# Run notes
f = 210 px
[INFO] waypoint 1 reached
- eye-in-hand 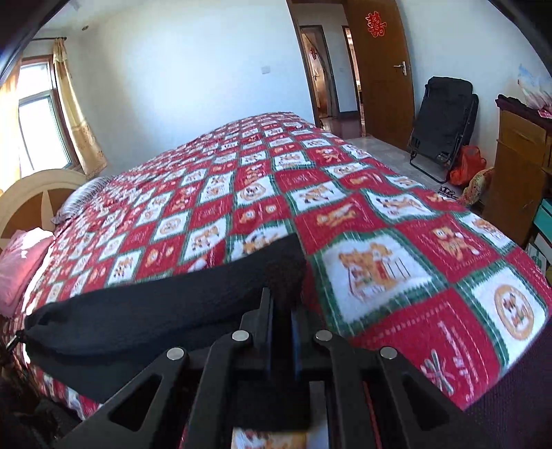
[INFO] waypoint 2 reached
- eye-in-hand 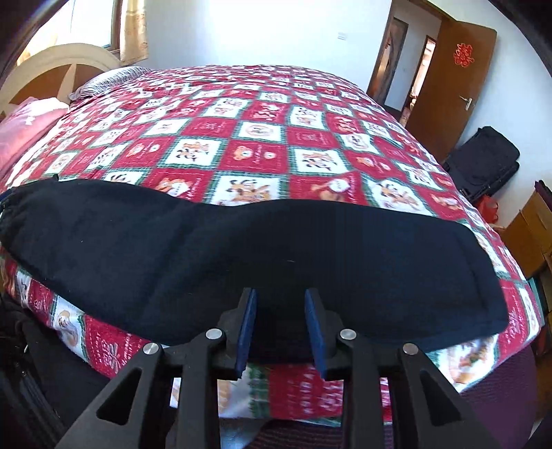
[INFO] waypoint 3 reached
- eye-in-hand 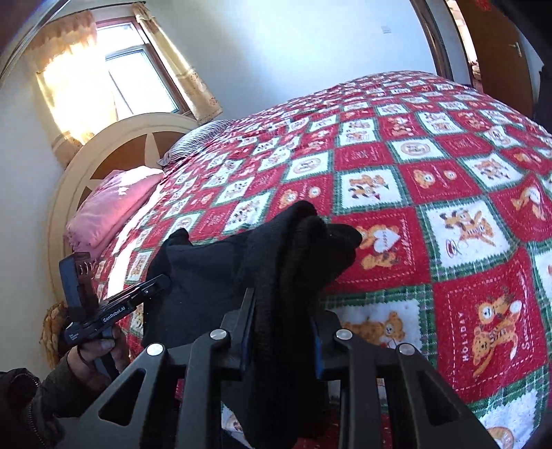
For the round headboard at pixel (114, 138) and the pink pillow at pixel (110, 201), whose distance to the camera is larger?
The round headboard sits farther back.
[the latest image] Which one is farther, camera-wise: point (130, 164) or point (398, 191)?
Point (130, 164) is farther.
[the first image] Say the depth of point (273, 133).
Approximately 77.8 centimetres.
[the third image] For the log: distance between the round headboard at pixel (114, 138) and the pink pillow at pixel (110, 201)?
Around 67.4 centimetres.
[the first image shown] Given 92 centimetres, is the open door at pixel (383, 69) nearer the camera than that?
no
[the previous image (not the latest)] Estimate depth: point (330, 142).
Around 35.5 centimetres.
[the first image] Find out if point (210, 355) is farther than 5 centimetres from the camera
yes
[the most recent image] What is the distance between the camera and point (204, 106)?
163.7 centimetres.
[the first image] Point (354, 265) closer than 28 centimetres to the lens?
yes
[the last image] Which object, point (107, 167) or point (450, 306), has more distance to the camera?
Point (107, 167) is the more distant one.
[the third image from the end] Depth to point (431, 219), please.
Looks like 19.1 centimetres.
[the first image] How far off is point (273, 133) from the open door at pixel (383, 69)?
About 194.7 centimetres.
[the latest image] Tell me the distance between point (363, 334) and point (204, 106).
It comes to 213.3 centimetres.
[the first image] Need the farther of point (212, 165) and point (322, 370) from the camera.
Point (212, 165) lies farther out.
